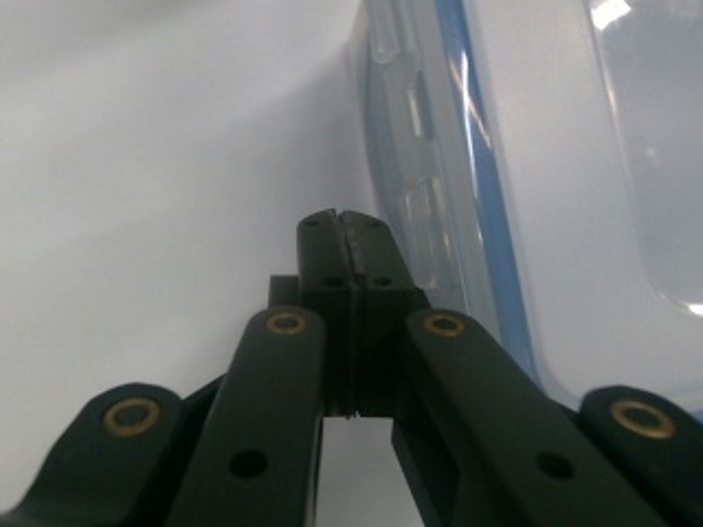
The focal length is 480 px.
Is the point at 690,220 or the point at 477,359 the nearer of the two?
the point at 477,359

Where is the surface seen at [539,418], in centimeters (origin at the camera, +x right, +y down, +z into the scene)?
(2.3, 1.9, 6.1)

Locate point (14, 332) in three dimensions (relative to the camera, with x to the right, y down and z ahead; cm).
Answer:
(-9.0, 1.8, 11.8)

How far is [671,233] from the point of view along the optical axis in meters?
0.165

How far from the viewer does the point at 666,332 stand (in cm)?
16.3

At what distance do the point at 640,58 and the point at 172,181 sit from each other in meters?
0.157

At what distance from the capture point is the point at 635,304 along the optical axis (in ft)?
0.531

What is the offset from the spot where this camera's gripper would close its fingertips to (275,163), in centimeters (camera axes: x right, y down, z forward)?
(-2.1, -3.1, 2.5)

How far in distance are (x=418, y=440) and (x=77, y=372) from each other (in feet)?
0.309

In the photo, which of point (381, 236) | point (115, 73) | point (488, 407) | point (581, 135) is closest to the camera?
point (488, 407)

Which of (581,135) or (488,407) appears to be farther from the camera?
(581,135)

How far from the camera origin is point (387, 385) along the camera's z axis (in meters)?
0.089

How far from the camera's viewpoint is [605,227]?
16.1 cm

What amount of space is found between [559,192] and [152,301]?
0.129 metres

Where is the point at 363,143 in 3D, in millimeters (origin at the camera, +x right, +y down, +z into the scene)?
(3, -35, 139)

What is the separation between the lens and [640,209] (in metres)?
0.164

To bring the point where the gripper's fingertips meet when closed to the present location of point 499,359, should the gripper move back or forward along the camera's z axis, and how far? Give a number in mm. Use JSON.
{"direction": "back", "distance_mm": 39}

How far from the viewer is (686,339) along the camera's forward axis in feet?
0.539

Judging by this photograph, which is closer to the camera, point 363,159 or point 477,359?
point 477,359

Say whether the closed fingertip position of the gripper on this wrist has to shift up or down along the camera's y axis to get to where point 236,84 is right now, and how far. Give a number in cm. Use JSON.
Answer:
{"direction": "up", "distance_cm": 5.5}

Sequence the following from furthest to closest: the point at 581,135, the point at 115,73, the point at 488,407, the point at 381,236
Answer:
1. the point at 581,135
2. the point at 115,73
3. the point at 381,236
4. the point at 488,407

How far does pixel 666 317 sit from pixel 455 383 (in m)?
0.130

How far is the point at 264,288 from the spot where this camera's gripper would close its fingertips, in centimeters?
3.3

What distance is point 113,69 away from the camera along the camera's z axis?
0.428ft

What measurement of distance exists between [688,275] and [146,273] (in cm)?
17.0

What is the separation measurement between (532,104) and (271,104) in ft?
0.277

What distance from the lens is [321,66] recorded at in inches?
5.59
